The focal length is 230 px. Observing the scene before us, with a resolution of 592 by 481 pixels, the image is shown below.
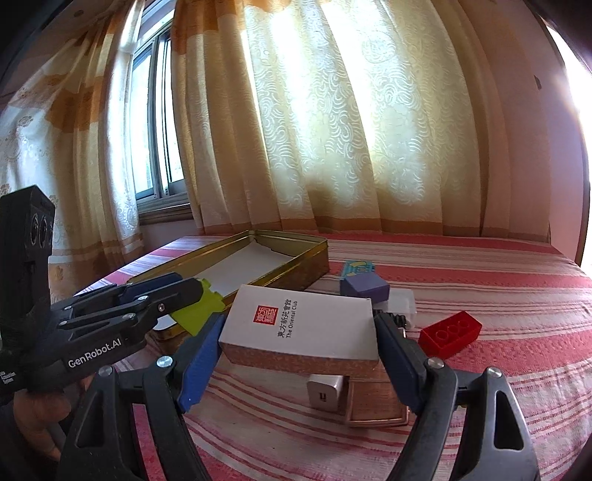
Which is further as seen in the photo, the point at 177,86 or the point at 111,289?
the point at 177,86

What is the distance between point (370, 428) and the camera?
120mm

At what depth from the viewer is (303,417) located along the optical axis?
0.451 feet

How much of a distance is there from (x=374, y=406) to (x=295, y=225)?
1.638ft

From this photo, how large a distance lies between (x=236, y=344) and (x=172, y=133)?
3.628 feet

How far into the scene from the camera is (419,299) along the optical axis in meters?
0.26

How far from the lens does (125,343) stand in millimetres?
78

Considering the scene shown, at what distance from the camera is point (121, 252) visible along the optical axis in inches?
31.56

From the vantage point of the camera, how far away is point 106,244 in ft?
2.81

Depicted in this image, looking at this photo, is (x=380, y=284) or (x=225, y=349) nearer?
(x=225, y=349)

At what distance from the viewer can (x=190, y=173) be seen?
2.109 feet

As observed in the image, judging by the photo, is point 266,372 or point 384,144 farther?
point 384,144

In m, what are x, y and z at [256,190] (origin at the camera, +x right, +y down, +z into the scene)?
(-0.112, -0.170, 0.575)

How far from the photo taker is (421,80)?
350 mm

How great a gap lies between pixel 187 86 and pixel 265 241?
1.941 feet

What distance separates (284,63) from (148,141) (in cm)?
77.5

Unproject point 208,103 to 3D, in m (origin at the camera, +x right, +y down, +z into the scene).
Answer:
(-0.252, -0.424, 0.498)

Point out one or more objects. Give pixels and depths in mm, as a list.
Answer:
- white Oriental Club box (302, 326): 106 mm
- red studded brick (450, 333): 166 mm
- small silver cube (326, 396): 134 mm
